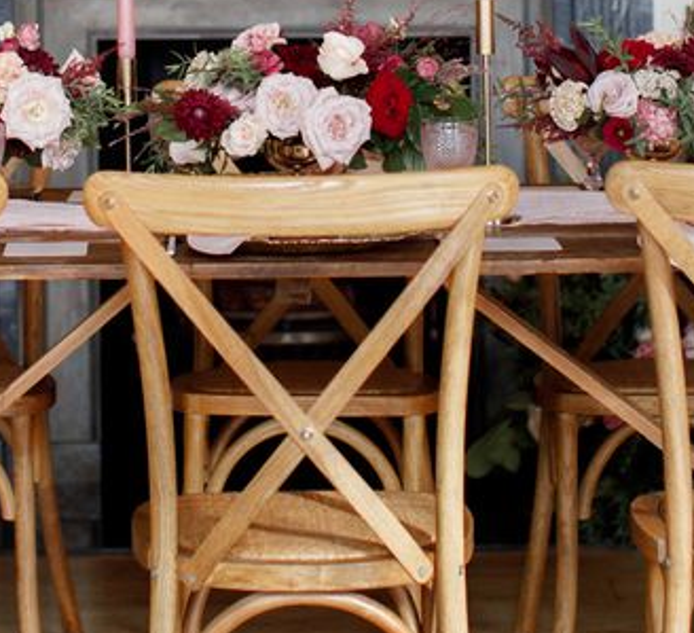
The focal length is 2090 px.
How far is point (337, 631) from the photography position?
375 centimetres

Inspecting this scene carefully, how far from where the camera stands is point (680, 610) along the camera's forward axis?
97.2 inches

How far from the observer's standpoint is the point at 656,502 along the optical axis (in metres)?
2.69

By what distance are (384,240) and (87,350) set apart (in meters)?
2.12

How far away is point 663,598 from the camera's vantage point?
2659 mm

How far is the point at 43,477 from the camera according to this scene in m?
3.51

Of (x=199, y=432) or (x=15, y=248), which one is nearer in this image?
(x=15, y=248)

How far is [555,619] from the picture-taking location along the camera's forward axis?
338 centimetres

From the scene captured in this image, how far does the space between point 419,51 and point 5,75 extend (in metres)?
0.69

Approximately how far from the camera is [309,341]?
512 cm

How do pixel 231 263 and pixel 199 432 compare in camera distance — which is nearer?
pixel 231 263

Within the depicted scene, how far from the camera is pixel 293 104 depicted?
2933 millimetres

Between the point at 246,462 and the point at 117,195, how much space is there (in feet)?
8.45

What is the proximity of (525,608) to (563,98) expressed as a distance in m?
0.96

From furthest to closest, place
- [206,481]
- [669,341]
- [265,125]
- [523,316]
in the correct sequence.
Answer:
[523,316]
[206,481]
[265,125]
[669,341]

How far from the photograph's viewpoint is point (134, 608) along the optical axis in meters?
3.93

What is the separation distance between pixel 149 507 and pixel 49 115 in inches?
27.6

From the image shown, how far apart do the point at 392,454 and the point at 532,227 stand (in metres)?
1.56

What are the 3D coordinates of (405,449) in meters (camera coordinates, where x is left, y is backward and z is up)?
(-0.09, -3.42, -0.22)

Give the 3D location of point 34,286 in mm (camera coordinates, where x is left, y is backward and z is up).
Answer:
(533, -3557, 51)

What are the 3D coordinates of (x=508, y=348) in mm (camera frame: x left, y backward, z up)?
(-369, -4782, -72)

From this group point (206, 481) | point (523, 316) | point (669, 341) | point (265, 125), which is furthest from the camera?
point (523, 316)
